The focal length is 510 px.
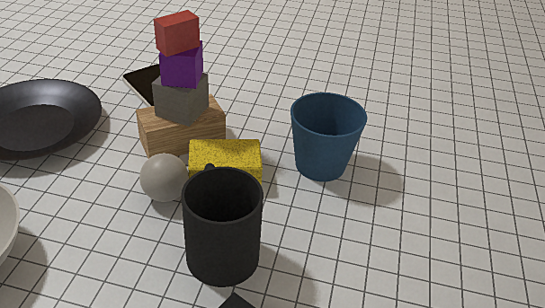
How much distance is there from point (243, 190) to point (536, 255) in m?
0.331

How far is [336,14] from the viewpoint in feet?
3.326

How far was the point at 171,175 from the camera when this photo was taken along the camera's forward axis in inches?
22.10

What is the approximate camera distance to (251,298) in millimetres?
502

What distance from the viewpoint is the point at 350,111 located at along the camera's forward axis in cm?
64.1

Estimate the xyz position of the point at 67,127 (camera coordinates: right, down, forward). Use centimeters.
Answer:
(-28.2, -3.7, 68.6)

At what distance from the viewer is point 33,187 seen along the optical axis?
600mm

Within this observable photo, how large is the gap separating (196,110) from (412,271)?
0.314m

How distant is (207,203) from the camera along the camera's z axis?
531 mm

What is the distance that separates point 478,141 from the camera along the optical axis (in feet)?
2.373

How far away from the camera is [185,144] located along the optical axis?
2.143ft

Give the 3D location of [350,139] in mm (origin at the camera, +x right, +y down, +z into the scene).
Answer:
(89, -17, 589)

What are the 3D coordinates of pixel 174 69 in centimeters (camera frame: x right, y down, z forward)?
(-11.4, -9.8, 58.8)

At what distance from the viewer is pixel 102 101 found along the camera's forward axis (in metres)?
0.743
